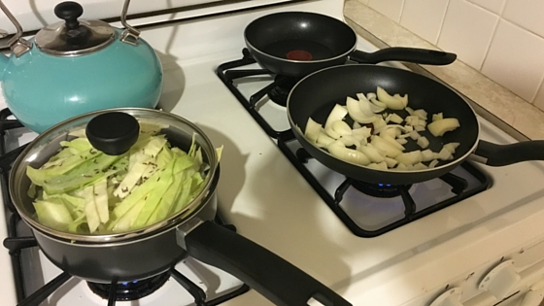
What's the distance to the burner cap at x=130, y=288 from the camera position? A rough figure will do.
About 81 cm.
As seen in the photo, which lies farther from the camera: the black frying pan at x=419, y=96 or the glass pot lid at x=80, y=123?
The black frying pan.
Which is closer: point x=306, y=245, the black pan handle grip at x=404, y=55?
Point x=306, y=245.
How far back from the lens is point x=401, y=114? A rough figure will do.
About 104 cm.
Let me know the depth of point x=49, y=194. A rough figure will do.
About 79 cm.
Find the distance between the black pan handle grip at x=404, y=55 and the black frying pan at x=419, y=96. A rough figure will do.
About 6 cm.
